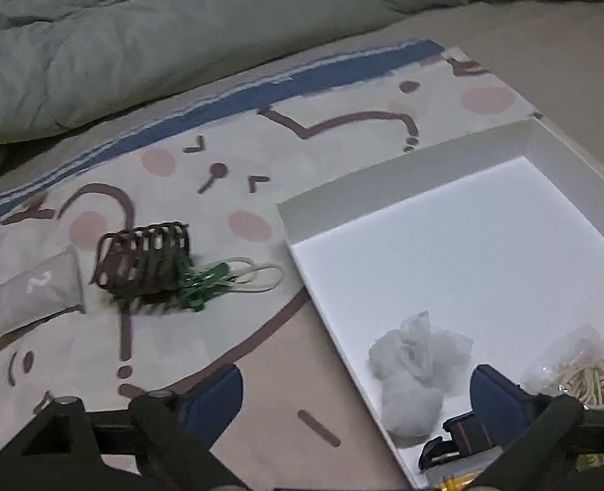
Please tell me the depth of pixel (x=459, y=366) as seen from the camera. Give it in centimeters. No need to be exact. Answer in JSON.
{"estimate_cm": 26}
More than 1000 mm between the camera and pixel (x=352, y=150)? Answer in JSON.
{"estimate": false}
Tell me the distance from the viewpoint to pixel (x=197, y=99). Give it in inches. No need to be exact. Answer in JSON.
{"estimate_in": 22}
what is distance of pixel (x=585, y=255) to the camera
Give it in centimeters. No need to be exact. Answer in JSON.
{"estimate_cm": 32}
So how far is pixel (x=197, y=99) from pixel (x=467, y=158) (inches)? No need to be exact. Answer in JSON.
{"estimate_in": 14}
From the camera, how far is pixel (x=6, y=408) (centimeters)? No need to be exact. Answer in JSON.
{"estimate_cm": 30}
